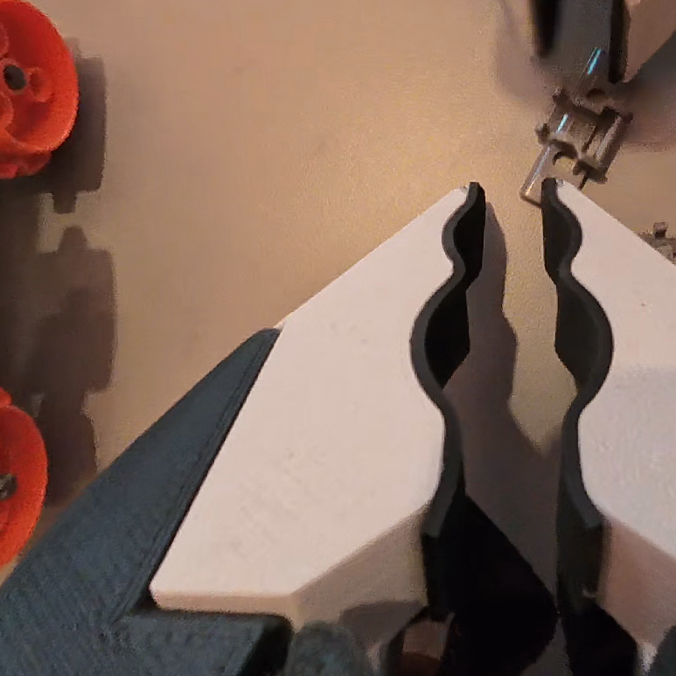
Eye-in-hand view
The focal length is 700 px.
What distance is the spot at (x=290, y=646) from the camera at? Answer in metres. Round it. 0.07 metres
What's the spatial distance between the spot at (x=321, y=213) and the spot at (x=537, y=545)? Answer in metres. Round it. 0.09 metres
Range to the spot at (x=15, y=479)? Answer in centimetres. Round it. 15 centimetres
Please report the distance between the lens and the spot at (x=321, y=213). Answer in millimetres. 163 millimetres
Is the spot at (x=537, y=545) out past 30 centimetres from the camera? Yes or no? No
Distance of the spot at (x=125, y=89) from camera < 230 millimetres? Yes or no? Yes
